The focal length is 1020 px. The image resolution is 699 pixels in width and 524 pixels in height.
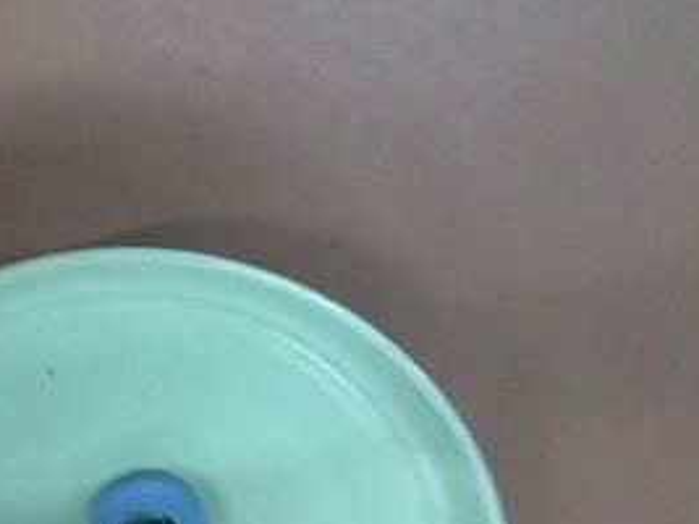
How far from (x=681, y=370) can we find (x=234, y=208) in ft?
0.43

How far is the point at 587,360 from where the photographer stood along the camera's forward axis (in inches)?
11.32

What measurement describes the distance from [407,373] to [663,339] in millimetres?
80

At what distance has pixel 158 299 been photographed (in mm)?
257

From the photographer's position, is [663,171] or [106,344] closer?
[106,344]

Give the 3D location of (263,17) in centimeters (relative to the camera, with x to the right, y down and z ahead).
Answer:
(-2.2, -6.0, 25.7)

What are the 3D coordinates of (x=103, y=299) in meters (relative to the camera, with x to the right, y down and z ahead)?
(-0.063, 0.009, 0.255)

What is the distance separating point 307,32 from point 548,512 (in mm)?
148

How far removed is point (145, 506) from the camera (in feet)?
0.87

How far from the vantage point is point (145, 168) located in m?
0.26

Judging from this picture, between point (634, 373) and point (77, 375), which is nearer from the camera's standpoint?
point (77, 375)

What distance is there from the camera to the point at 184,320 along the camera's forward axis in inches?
10.28

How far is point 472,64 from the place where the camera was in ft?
0.88

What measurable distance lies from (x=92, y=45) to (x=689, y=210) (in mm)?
160

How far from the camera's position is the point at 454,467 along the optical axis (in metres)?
0.26

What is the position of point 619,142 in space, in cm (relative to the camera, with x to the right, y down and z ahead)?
(6.8, -3.0, 27.8)

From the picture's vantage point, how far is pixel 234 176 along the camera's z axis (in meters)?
0.26

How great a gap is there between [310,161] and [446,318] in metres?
0.06

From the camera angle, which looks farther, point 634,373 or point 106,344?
point 634,373

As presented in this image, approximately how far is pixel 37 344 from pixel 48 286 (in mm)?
21

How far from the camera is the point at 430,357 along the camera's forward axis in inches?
11.03
